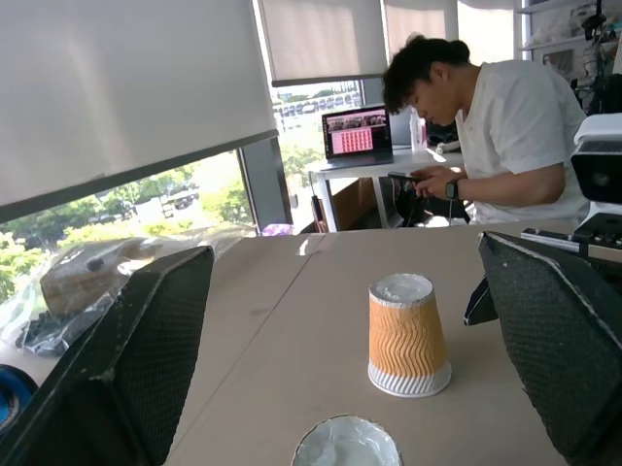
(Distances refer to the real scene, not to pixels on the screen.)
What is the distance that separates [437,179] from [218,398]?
83.9 centimetres

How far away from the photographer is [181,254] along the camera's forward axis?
0.092 metres

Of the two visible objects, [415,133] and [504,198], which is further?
[415,133]

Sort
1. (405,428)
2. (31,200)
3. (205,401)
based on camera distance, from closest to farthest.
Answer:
(405,428) < (205,401) < (31,200)

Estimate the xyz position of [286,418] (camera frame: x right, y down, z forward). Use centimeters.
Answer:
(-1.9, 14.9, 31.0)

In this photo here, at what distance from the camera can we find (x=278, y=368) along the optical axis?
37.1cm

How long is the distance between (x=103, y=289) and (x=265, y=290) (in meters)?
0.211

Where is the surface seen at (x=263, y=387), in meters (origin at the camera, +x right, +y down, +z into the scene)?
(-0.042, 0.139, 0.350)

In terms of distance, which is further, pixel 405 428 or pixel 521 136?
pixel 521 136

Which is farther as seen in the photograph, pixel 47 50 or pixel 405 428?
pixel 47 50

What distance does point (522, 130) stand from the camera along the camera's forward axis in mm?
863

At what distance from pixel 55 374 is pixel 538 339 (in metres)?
0.087

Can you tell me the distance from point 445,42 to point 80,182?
0.919 metres

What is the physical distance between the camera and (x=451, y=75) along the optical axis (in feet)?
3.092

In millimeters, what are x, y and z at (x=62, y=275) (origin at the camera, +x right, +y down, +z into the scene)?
(-326, 52, 501)

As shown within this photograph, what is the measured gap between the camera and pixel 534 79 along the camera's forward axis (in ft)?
2.823

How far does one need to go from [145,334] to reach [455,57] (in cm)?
106.6

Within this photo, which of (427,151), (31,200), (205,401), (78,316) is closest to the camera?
(205,401)

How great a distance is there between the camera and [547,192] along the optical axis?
86.7cm

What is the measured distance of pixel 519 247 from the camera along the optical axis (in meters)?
0.084

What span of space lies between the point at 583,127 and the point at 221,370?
358 millimetres

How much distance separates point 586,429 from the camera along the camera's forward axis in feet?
0.208

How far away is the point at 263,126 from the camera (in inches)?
60.63
